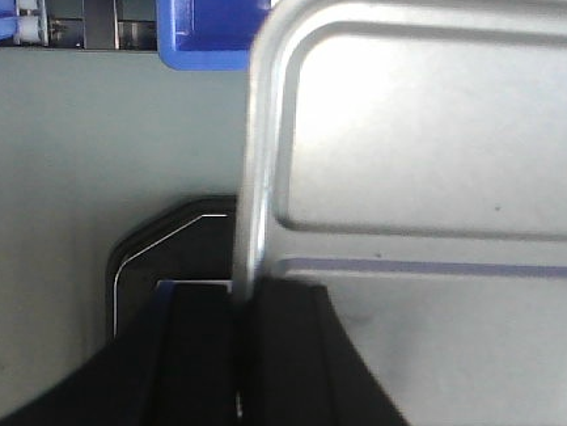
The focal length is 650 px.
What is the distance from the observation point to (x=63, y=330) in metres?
1.021

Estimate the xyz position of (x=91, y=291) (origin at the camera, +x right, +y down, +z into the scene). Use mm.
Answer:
(-313, 128, 1029)

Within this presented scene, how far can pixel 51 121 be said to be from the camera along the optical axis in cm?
91.3

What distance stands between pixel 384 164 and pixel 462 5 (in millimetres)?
35

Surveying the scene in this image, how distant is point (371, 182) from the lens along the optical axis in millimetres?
140

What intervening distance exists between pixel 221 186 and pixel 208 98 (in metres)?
0.156

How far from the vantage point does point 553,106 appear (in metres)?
0.140

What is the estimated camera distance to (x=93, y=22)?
0.694 meters

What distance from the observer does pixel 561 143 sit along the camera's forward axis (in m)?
0.142

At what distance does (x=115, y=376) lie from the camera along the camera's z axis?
0.085m

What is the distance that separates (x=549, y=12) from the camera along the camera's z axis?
135 millimetres

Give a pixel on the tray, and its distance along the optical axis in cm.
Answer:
[455, 139], 13.9 cm

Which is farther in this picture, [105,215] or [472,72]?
[105,215]

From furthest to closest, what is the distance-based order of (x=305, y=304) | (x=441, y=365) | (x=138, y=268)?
1. (x=138, y=268)
2. (x=441, y=365)
3. (x=305, y=304)

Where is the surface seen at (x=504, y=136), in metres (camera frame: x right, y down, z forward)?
(0.046, -0.016, 0.140)

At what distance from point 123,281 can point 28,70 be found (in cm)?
32.9

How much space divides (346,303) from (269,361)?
0.057 metres

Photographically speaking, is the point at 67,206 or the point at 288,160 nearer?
the point at 288,160
